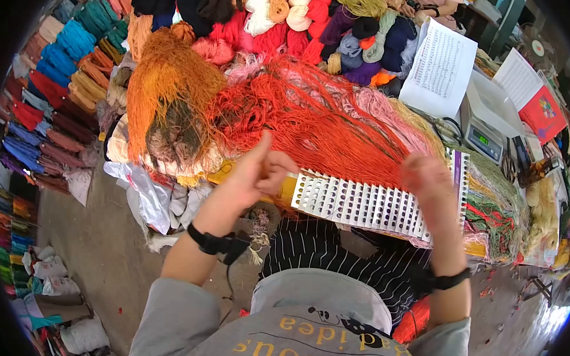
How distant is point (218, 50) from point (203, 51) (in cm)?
4.4

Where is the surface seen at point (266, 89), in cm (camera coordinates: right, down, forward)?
(-4.6, -21.6, 45.3)

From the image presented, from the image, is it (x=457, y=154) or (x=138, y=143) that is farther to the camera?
(x=138, y=143)

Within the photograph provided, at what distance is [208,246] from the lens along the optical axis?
11.85 inches

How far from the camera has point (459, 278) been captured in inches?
7.65

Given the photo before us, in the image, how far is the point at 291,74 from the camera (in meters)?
0.46

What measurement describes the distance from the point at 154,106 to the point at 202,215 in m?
0.31

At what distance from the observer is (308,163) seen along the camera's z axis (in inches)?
17.68

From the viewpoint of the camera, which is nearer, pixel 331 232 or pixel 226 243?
pixel 226 243

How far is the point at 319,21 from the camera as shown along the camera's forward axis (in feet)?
1.21

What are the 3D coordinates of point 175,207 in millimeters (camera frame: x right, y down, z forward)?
(-536, 143, 864)

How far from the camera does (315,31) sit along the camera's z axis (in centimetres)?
39.0

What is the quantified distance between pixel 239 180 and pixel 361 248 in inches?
37.29

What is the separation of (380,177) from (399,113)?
22.1 centimetres

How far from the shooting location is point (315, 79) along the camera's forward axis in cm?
45.9

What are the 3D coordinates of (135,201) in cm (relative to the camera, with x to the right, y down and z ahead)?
(-88.2, 13.0, 93.4)

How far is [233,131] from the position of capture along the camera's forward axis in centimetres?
47.5

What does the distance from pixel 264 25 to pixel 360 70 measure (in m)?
0.26

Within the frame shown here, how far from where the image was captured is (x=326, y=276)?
0.39m

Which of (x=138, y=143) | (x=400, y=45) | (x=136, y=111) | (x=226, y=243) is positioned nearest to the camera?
(x=226, y=243)

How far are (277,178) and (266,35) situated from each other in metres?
0.38

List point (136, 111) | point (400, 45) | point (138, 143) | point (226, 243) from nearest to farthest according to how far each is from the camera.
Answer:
point (226, 243), point (400, 45), point (136, 111), point (138, 143)

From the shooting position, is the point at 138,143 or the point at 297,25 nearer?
the point at 297,25
